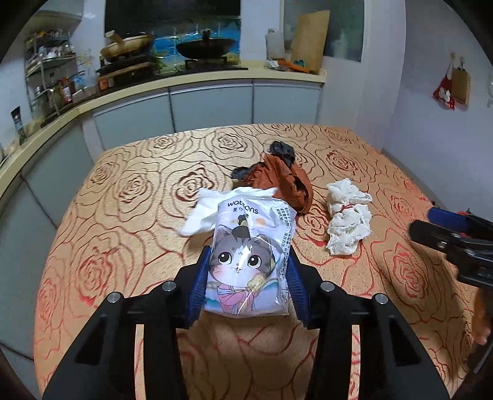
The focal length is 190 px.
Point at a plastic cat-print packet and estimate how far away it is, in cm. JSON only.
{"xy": [247, 284], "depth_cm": 9.0}
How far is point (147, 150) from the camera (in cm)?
33.5
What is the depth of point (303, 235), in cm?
19.4
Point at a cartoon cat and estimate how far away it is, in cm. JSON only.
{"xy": [242, 260], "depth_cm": 9.6}
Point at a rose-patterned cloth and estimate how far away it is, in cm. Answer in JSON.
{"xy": [117, 239], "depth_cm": 18.3}
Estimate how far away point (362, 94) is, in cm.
58.5
